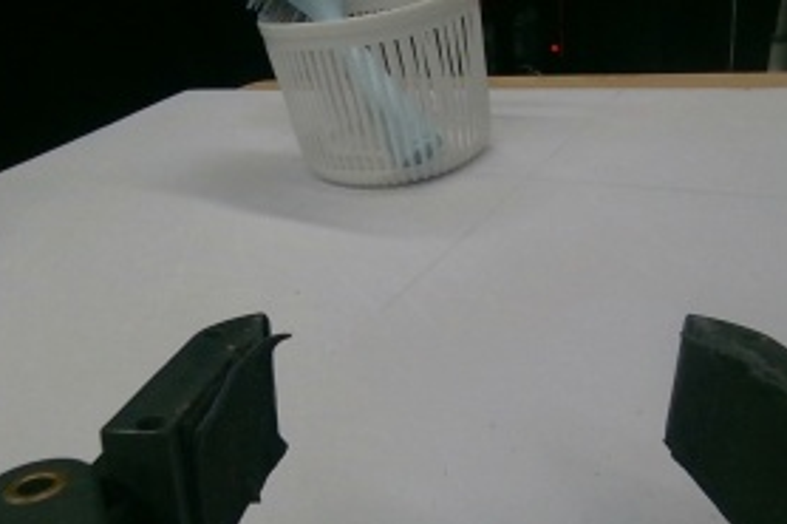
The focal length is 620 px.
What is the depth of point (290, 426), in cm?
21.3
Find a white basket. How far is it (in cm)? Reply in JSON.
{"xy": [380, 72], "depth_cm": 32.1}
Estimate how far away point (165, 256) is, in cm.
34.6
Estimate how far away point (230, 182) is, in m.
0.423
